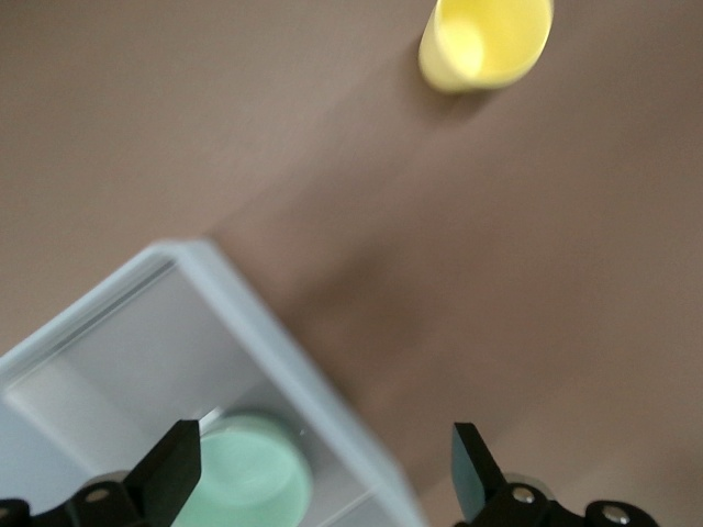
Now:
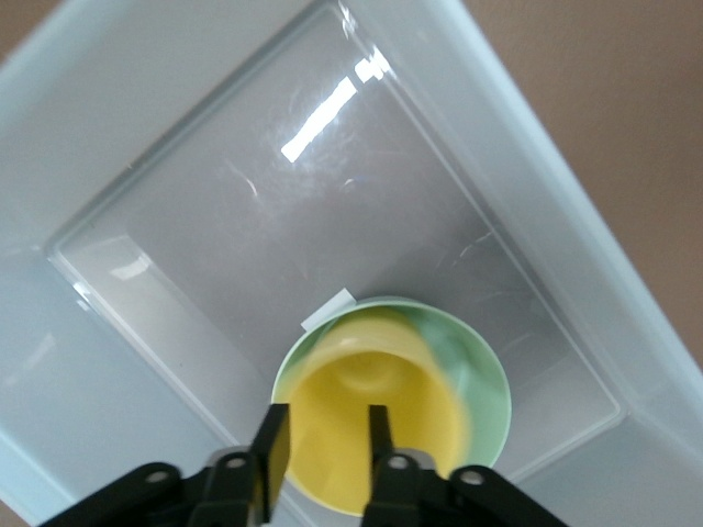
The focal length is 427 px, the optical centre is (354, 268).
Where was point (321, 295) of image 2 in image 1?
[195, 412]
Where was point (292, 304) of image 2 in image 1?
[176, 418]
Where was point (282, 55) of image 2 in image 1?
[167, 279]
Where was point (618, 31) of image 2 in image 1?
[361, 271]
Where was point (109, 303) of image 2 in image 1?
[46, 421]
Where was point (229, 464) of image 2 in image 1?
on the gripper
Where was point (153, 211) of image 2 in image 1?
[81, 364]
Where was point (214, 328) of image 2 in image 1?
[123, 434]
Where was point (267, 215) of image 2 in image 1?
[159, 366]
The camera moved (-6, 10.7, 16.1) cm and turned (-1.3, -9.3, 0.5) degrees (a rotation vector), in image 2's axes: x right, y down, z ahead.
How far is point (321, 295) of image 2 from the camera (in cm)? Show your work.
In image 1: (195, 412)
Lens distortion: small
Without the rotation = (195, 412) rotated by (1.3, 9.3, -0.5) degrees = (272, 396)
Disparity in y = 396 - 295 = 101 px
Pixels from centre = 396 - 268 = 128 px
Depth = (focal length * move down - pixels from centre * move ahead) / disparity = (427 * 10.7 - 128 * 16.1) / 101 = (4568.9 - 2060.8) / 101 = 2508.1 / 101 = 24.8 cm
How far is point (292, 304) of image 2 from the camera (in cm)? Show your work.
In image 1: (176, 418)
Lens distortion: small
Without the rotation = (176, 418) rotated by (1.3, 9.3, -0.5) degrees = (255, 401)
Disparity in y = 401 - 304 = 97 px
Pixels from centre = 401 - 268 = 133 px
Depth = (focal length * move down - pixels from centre * move ahead) / disparity = (427 * 10.7 - 133 * 16.1) / 97 = (4568.9 - 2141.3) / 97 = 2427.6 / 97 = 25.0 cm
